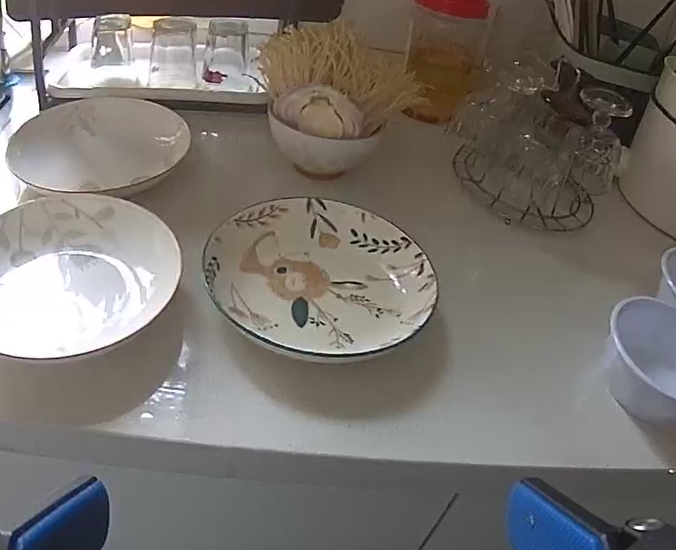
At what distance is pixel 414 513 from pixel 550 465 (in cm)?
13.1

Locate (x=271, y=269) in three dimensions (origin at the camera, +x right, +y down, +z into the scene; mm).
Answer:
(-53, -5, 519)

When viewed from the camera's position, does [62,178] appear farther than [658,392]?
Yes

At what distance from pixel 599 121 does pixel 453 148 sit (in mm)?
177

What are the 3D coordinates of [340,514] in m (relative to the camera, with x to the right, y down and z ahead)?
(0.003, 0.190, 0.488)

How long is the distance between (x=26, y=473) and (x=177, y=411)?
0.482 feet

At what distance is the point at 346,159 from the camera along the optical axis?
23.76 inches

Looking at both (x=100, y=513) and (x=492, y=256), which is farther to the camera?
(x=492, y=256)

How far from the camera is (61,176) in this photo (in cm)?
58.2

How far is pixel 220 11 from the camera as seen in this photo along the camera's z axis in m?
0.70

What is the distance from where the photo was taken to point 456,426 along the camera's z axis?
0.44 metres

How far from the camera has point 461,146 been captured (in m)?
0.74

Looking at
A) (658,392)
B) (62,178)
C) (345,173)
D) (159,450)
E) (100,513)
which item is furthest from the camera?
(345,173)

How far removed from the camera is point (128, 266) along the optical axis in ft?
1.61

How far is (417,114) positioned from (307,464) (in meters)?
0.51

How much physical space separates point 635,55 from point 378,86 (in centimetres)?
38.8

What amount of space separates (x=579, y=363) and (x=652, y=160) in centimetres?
31.9

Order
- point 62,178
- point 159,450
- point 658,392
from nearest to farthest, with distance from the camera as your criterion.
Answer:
point 159,450 → point 658,392 → point 62,178

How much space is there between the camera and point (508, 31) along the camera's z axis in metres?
0.78

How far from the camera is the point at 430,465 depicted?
0.42 m

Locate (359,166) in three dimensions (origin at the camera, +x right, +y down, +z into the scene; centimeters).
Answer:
(2.3, -11.5, 67.5)

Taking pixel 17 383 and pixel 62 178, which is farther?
pixel 62 178

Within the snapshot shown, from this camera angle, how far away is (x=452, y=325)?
51.7cm
